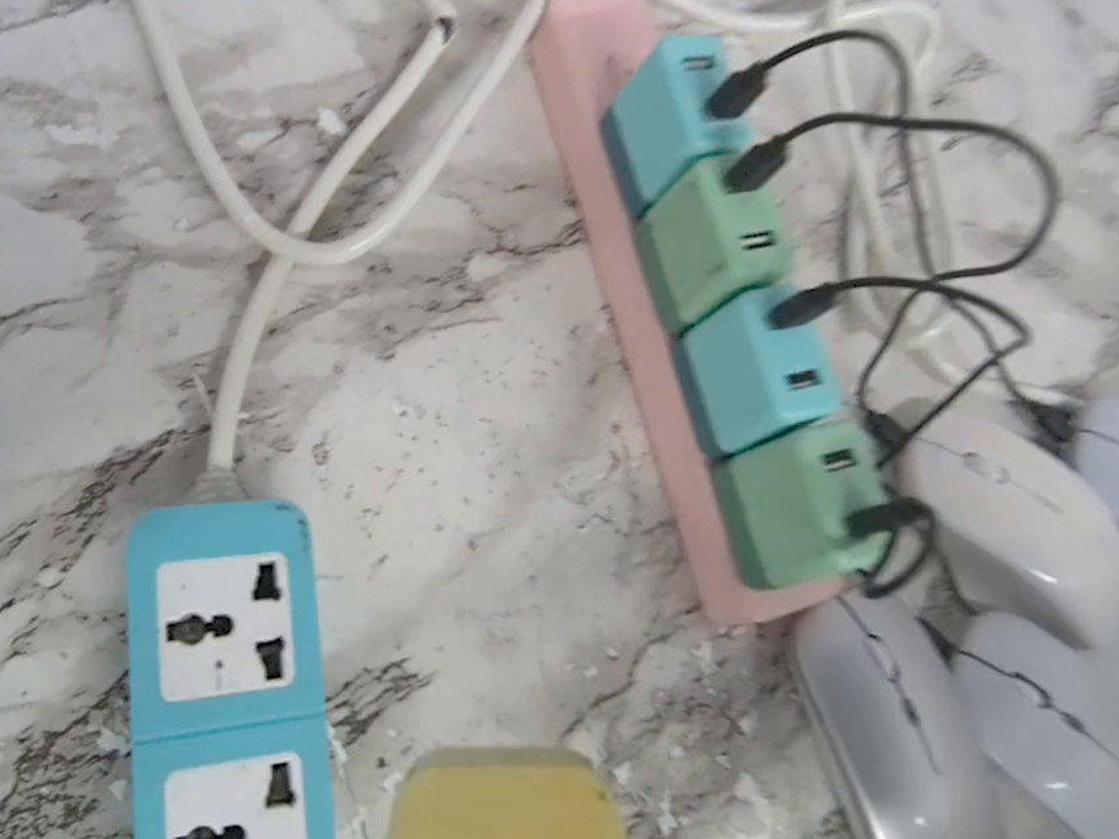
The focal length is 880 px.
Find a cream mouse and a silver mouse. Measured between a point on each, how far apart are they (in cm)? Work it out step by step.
Cream mouse: pixel (1008, 522), depth ~ 33.7 cm
Silver mouse: pixel (899, 767), depth ~ 29.6 cm
Offset across the image ~ 9.4 cm
Depth offset = 33.7 - 29.6 = 4.1 cm
Straight-line distance = sqrt(offset across the image**2 + depth offset**2) = sqrt(9.4**2 + 4.1**2) = 10.3 cm
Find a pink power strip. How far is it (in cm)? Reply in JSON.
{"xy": [585, 60], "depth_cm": 33.1}
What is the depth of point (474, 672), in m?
0.283
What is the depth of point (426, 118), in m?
0.335
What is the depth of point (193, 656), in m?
0.230
